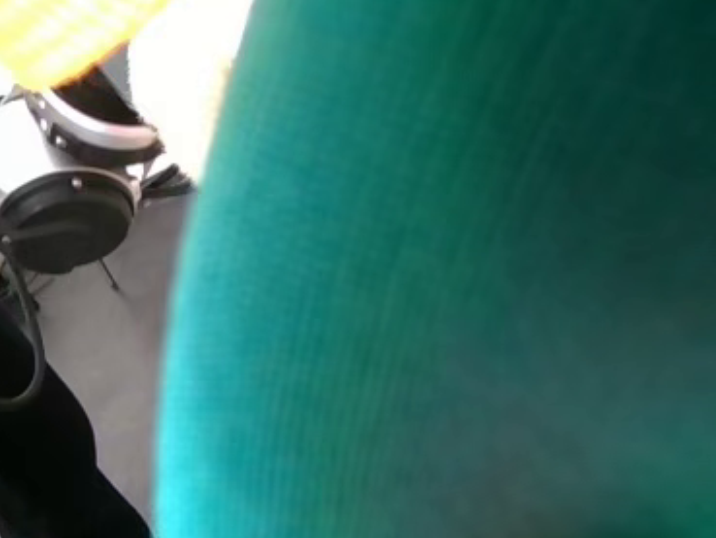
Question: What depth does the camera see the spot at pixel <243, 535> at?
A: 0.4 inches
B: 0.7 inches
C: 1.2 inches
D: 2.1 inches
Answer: D

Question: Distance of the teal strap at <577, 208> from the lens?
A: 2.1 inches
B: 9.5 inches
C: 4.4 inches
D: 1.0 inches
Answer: A

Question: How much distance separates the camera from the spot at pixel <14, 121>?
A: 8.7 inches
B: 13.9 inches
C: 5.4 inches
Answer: B

